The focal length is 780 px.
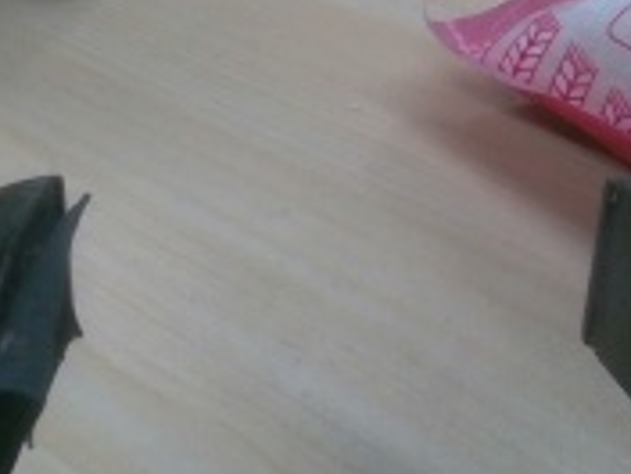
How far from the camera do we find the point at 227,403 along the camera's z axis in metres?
0.154

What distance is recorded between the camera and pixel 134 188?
0.183 m

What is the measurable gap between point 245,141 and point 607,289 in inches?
4.24

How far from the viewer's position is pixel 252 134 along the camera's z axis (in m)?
0.191

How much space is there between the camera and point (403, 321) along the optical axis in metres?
0.163

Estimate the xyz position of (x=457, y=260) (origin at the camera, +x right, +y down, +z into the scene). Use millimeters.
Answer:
(30, 5, 170)

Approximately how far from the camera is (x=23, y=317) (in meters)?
0.082

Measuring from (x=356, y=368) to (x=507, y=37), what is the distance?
81 millimetres

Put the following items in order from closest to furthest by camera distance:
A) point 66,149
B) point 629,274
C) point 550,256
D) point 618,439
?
point 629,274
point 618,439
point 550,256
point 66,149

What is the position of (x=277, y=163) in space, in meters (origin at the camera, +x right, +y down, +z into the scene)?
(-0.009, -0.018, 0.185)

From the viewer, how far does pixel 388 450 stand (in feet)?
0.486

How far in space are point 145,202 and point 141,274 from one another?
19 millimetres

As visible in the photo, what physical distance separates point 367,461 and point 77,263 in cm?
7.6

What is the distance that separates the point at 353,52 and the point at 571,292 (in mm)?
84

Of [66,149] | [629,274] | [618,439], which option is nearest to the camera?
[629,274]

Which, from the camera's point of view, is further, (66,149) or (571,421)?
(66,149)

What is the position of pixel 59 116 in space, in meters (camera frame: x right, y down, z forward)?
(-0.067, -0.031, 0.197)

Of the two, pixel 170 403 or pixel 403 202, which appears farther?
pixel 403 202

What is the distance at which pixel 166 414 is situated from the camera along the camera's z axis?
0.502 ft

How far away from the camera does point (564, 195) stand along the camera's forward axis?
178 mm

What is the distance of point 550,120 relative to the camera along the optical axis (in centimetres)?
19.0

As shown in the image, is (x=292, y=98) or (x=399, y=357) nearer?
(x=399, y=357)

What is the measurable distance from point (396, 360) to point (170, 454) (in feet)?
0.155
